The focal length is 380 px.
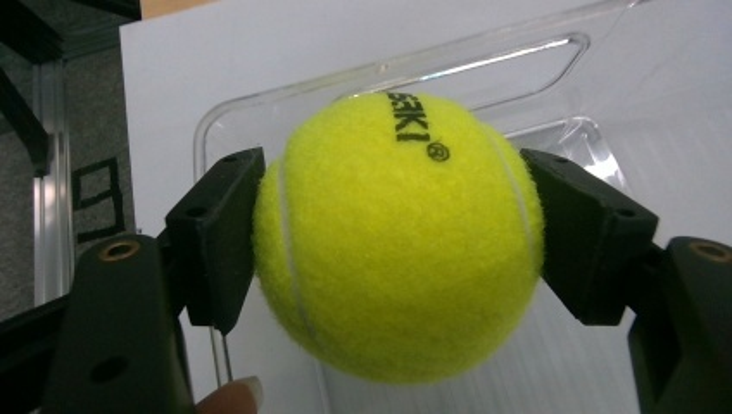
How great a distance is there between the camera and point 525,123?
17.5cm

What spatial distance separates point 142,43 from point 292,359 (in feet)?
0.641

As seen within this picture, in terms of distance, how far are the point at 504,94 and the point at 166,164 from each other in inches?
6.73

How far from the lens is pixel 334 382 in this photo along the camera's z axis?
14.8cm

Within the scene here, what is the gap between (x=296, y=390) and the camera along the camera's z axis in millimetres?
147

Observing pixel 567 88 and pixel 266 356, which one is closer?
pixel 266 356

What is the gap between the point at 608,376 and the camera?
0.142 meters

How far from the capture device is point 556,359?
14.5 cm

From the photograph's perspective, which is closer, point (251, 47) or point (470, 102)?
point (470, 102)

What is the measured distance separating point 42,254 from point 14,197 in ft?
0.615

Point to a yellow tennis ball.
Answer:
(397, 233)

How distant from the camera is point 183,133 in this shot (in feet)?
0.634

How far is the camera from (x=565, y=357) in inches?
5.69

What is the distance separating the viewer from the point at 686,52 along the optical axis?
7.09 inches

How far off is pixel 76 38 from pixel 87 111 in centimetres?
24.6

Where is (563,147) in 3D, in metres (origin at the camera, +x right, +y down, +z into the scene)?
(0.090, -0.027, 0.169)

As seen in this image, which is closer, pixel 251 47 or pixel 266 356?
pixel 266 356

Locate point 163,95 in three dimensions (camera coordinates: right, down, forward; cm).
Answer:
(-11.0, -6.1, 20.2)
